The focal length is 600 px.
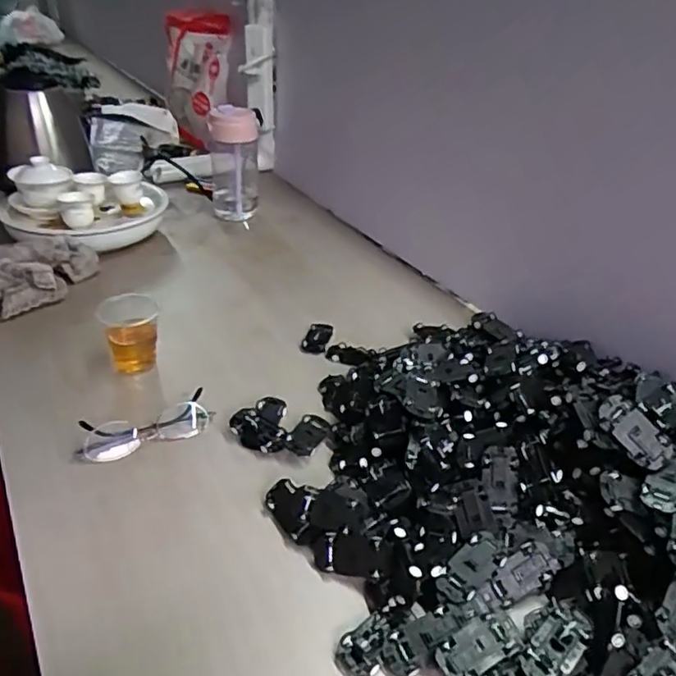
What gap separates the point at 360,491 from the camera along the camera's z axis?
0.510 meters

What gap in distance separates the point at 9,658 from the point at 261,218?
934mm

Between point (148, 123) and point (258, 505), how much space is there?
3.199 feet

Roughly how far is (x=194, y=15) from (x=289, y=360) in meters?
0.831

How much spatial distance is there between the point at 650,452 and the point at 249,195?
780mm

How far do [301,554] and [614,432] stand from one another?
27.4 centimetres

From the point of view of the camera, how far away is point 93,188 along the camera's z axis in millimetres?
897

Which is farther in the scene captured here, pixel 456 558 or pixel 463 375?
pixel 463 375

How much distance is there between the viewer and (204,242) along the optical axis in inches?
38.81

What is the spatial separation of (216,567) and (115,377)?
0.286 m

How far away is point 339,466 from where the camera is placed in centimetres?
56.1

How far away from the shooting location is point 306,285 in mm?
867

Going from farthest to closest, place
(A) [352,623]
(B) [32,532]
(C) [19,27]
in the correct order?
(C) [19,27] > (B) [32,532] > (A) [352,623]

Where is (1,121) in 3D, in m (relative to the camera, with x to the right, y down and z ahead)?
(-0.577, -0.372, 1.025)

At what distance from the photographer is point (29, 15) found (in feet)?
6.523

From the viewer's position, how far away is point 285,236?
1008mm

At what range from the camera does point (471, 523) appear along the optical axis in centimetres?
48.9

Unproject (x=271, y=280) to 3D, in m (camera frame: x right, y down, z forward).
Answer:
(-0.099, -0.085, 0.884)

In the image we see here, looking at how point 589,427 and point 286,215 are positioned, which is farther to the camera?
point 286,215

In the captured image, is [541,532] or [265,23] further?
[265,23]

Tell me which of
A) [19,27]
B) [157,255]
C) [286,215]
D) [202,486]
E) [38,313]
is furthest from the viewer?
[19,27]

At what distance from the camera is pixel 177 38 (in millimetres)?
1213

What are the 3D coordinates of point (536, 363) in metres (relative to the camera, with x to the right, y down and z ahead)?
(0.198, 0.025, 0.595)
